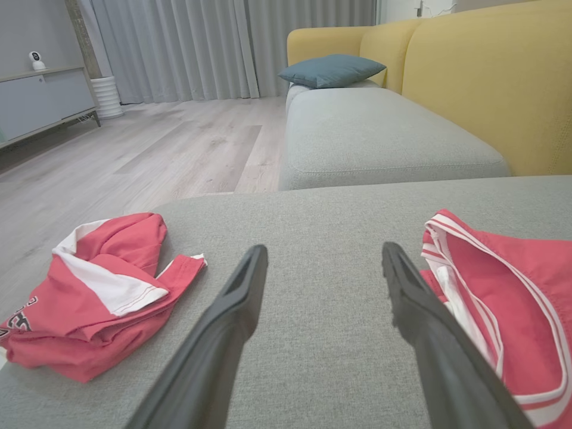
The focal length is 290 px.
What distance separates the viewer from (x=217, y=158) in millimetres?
1832

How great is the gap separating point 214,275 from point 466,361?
0.293 meters

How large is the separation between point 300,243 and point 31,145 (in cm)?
291.3

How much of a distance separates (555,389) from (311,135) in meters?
0.761

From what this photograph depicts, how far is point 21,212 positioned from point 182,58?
2.783 metres

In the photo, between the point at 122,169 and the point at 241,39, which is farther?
the point at 241,39

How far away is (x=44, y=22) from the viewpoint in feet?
8.788

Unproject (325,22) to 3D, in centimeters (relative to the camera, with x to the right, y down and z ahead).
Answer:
(43.8, -215.3, 327.7)

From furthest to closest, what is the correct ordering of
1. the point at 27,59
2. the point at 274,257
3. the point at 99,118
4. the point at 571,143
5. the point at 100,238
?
the point at 99,118 > the point at 27,59 > the point at 571,143 > the point at 100,238 > the point at 274,257

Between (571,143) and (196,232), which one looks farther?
(571,143)

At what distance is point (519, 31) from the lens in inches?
25.91

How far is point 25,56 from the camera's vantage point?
2.503 m

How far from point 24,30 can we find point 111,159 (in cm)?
160.8

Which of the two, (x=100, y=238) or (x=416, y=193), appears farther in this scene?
(x=416, y=193)

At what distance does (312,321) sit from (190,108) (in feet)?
11.446

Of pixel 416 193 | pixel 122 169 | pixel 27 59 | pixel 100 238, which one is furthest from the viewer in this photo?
pixel 27 59

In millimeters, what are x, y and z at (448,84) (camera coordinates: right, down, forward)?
(592, -478, 1010)

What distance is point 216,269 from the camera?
332 millimetres

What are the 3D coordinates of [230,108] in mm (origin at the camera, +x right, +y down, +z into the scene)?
(-562, -1098, 3161)

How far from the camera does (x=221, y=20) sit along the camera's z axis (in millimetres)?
3328

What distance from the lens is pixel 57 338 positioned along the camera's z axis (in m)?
0.237

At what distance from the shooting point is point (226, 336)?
7.1 cm

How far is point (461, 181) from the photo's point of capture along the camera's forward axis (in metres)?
0.472
